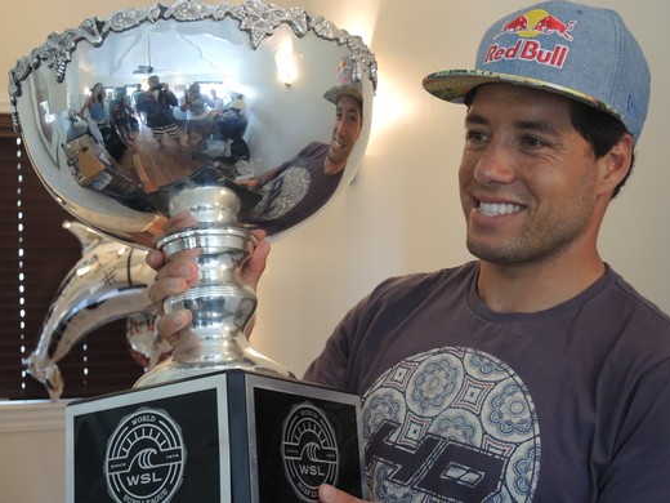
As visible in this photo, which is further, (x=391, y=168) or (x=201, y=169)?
(x=391, y=168)

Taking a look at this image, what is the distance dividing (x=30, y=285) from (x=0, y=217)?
0.27 metres

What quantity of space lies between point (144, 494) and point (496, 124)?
50 cm

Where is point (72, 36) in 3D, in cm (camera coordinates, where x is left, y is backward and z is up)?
(23, -85, 19)

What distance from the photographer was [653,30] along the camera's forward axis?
4.06 ft

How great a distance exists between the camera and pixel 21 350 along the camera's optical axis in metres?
3.57

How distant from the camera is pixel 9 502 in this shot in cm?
349

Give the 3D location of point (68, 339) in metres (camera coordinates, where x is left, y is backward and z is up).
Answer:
(0.72, -2.65, -0.24)

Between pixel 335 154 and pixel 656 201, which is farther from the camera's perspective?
pixel 656 201

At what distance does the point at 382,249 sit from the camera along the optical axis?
7.29ft

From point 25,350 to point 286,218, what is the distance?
2822 millimetres

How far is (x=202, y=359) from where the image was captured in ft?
2.79

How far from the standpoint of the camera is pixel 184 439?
2.40ft

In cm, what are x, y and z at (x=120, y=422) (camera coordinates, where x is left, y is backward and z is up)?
(17, -77, -14)

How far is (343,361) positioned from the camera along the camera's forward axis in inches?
45.2

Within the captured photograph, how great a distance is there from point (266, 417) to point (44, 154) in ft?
1.19

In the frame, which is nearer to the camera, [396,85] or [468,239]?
[468,239]

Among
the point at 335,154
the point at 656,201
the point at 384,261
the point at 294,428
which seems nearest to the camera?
the point at 294,428

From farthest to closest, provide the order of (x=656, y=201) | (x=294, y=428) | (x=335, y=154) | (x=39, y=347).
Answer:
(x=39, y=347), (x=656, y=201), (x=335, y=154), (x=294, y=428)

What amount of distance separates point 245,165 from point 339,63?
0.45ft

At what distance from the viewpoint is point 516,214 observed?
963 mm

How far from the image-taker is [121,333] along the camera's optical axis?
3.68 m

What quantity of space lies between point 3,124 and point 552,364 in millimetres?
3041
